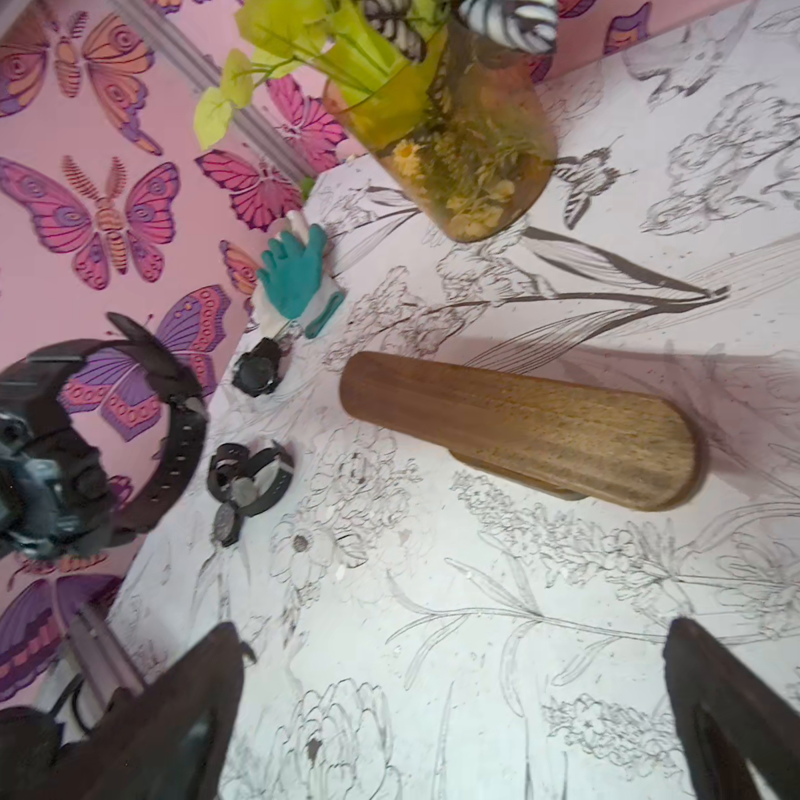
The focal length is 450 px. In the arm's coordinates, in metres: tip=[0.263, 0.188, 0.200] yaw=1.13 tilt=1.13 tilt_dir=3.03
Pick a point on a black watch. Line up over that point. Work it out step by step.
Black watch: pixel (12, 431)
Where the gripper would land: (667, 680)
Error right in the picture ≈ -0.122 m
Error up in the picture ≈ 0.054 m
Picture right, in the arm's axes = (cos(yaw), sin(yaw)) = (cos(1.13), sin(1.13)) = (0.427, 0.904)
Picture up, in the arm's axes = (-sin(yaw), cos(yaw)) = (-0.904, 0.427)
Move = error right * picture right + error up * picture up = -0.122 * (0.427, 0.904) + 0.054 * (-0.904, 0.427) = (-0.101, -0.087) m
New position = tip + move = (0.263, 0.188) + (-0.101, -0.087) = (0.162, 0.101) m
Distance to move = sqrt((-0.101)^2 + (-0.087)^2) = 0.133 m
Lined up to begin with (within 0.02 m)? 0.133 >= 0.02, so no
